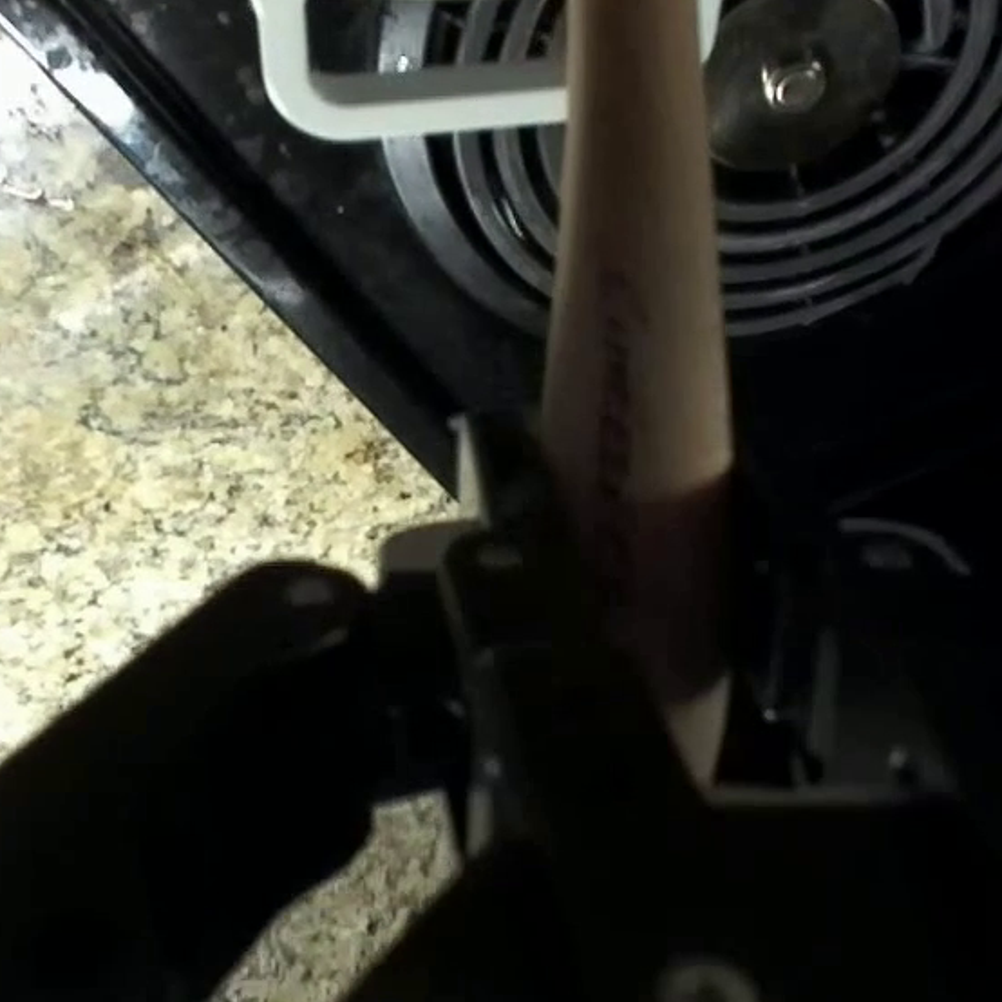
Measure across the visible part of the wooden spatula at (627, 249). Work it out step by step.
Actual span ≈ 1.8 cm
Endpoints: (559, 249), (717, 249)
Apparent span = 717 − 559 = 158 px
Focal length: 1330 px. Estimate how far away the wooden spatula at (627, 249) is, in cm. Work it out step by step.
Distance from the camera = focal length × actual span / apparent span = 1330 × 1.8 / 158 = 15.2 cm
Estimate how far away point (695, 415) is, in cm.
15.0
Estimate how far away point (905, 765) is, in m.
0.102
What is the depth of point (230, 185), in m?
0.373
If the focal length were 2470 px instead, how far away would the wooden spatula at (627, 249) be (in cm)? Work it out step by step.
Distance from the camera = focal length × actual span / apparent span = 2470 × 1.8 / 158 = 28.1 cm
